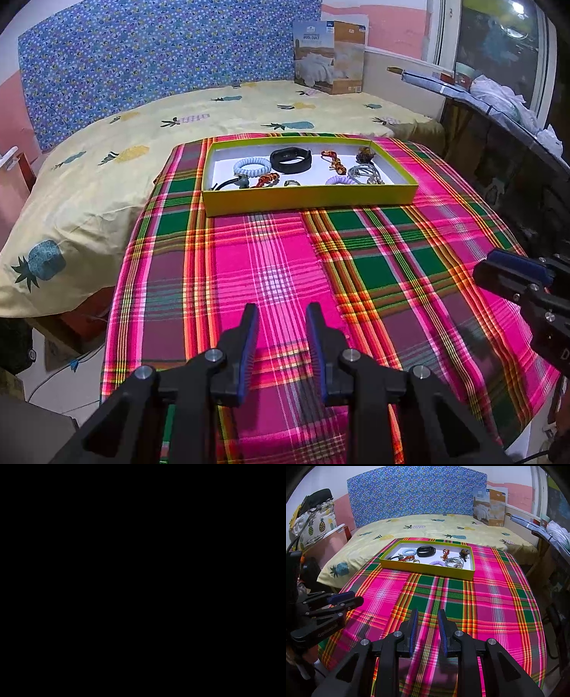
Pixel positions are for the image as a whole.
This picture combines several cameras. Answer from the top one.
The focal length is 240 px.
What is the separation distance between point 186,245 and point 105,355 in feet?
0.44

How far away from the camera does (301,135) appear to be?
449 millimetres

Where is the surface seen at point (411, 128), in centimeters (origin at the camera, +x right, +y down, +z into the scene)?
(57.0, -48.0, 88.2)

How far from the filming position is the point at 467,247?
246 millimetres

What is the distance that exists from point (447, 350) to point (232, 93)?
1.40m

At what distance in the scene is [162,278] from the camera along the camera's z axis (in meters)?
0.19

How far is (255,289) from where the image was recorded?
192 mm

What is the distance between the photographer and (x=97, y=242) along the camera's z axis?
0.38m

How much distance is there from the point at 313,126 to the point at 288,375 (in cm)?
75.2

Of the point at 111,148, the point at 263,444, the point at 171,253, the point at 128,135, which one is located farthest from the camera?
the point at 128,135

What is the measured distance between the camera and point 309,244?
0.769 ft

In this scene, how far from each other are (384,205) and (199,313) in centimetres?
25.7

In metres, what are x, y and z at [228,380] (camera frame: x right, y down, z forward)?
(-0.019, 0.049, 0.066)

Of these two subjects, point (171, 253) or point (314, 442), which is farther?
point (171, 253)

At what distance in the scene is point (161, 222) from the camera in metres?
0.25

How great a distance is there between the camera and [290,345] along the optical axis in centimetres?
15.8

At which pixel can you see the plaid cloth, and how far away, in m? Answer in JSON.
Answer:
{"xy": [284, 262], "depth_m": 0.216}

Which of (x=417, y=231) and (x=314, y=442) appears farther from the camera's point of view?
(x=417, y=231)

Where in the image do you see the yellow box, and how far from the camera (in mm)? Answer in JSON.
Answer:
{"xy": [307, 200], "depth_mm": 267}
